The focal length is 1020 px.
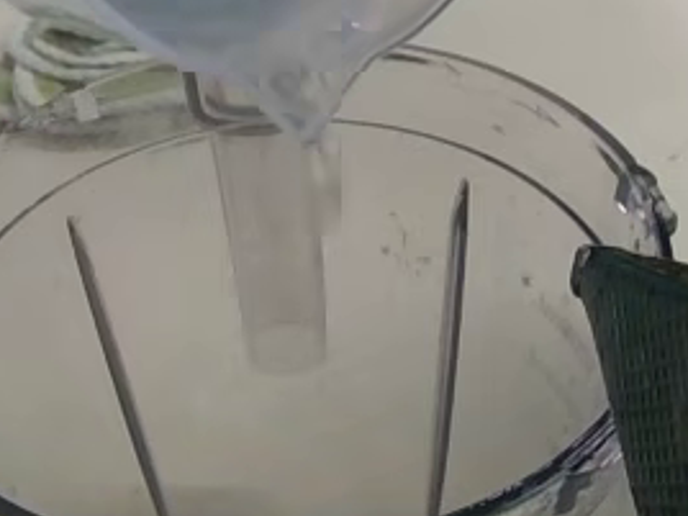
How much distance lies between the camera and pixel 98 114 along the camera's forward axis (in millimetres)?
208

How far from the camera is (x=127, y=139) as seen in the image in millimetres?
213

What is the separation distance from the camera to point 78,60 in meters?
0.544

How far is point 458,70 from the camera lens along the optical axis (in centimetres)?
19.5

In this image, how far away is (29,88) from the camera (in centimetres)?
52.5

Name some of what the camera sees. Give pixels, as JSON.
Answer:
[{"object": "jar", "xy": [273, 245]}]

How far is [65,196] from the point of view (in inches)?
8.18
